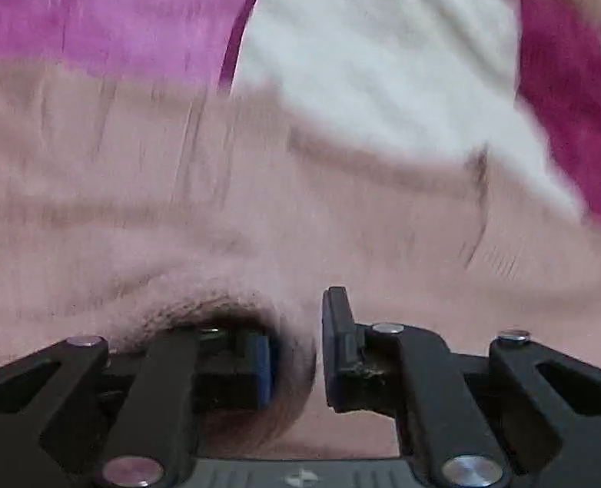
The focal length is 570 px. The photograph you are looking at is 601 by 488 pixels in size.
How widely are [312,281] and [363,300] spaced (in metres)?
0.025

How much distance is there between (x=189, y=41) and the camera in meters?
0.360

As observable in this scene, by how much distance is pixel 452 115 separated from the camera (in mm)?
417

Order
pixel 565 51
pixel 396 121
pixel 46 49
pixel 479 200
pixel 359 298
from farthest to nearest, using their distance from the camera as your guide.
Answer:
1. pixel 565 51
2. pixel 396 121
3. pixel 479 200
4. pixel 46 49
5. pixel 359 298

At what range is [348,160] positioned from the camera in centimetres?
32.4

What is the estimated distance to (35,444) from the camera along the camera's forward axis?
0.065 m

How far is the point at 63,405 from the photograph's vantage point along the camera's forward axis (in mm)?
76

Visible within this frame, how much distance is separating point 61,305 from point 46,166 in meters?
0.070

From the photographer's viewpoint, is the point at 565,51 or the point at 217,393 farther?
the point at 565,51

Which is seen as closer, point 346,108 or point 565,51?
point 346,108

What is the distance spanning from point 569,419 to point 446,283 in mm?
218

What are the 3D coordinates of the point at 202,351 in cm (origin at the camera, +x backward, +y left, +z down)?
(-10.1, 1.7, 2.0)

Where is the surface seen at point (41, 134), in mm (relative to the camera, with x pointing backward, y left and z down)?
(-232, 114, -45)

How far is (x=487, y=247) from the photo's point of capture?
0.312m

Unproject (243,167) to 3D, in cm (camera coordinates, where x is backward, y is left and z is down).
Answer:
(-27.9, 2.8, -3.7)

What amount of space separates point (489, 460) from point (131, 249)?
0.176 metres

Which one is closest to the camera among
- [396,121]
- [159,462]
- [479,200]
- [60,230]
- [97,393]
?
[159,462]

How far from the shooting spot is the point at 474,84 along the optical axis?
0.482 m

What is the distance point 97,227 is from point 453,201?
0.207 meters

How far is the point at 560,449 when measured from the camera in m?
0.064

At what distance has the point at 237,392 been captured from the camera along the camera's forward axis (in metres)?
0.101

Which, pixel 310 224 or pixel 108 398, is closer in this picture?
pixel 108 398
